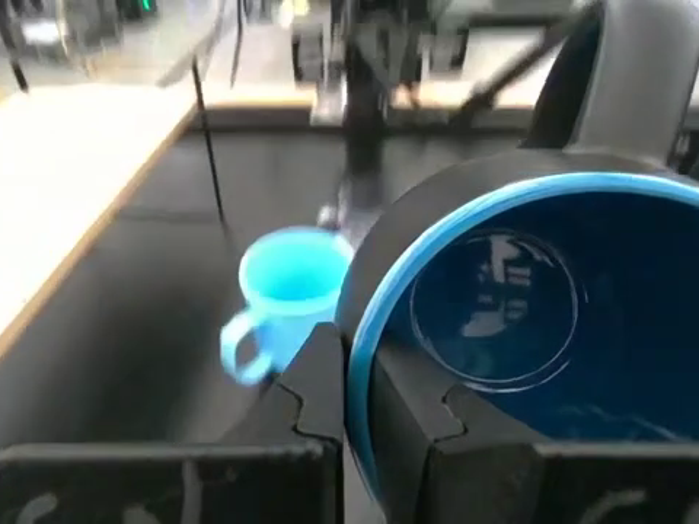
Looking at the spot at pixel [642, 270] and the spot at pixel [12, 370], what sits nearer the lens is the spot at pixel [642, 270].
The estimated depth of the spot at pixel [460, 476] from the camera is 5.2 cm.
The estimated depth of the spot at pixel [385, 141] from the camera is 72.6 cm.
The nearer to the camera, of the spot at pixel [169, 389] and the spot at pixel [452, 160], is the spot at pixel [169, 389].
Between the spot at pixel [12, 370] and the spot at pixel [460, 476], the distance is 46.9 cm.
